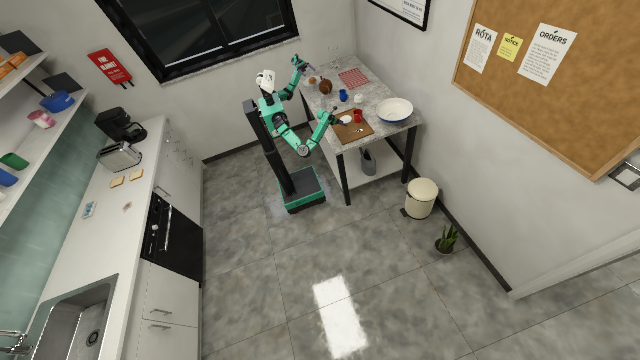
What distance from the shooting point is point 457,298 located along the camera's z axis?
1.82m

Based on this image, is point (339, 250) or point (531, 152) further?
point (339, 250)

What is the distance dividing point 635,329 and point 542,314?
0.50 meters

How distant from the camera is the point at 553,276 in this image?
1325mm

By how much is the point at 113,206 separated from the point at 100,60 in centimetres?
138.2

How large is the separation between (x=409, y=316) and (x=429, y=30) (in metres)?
2.08

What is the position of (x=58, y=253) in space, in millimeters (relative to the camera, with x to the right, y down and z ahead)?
(-1873, 527, 1664)

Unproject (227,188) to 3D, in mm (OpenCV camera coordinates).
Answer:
(-1190, 109, 2988)

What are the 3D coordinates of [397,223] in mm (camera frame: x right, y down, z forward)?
(760, 426, 2277)

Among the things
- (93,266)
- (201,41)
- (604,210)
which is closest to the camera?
(604,210)

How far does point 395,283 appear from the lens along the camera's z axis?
196.4 centimetres

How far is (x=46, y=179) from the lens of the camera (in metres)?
1.77

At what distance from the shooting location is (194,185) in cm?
274.8

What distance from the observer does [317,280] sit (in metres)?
2.10

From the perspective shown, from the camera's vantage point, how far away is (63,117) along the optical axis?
1828mm

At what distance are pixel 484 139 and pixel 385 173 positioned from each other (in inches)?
40.12

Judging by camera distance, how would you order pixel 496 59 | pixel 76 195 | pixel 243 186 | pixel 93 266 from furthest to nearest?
pixel 243 186
pixel 76 195
pixel 93 266
pixel 496 59

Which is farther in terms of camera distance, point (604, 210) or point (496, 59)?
point (496, 59)

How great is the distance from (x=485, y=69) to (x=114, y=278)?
2505 millimetres

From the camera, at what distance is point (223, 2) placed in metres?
13.24

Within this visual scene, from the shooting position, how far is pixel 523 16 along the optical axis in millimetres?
992

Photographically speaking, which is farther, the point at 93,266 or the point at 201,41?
the point at 201,41

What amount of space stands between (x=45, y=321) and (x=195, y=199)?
1431mm
